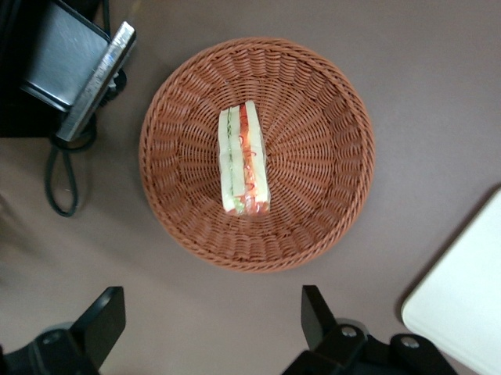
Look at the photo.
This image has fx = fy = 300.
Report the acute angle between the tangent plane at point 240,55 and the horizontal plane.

56 deg

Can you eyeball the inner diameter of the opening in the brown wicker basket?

273 mm

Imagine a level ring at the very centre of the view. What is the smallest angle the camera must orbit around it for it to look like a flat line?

80 deg

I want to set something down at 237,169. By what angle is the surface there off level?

41 deg

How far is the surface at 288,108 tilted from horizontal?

2 deg

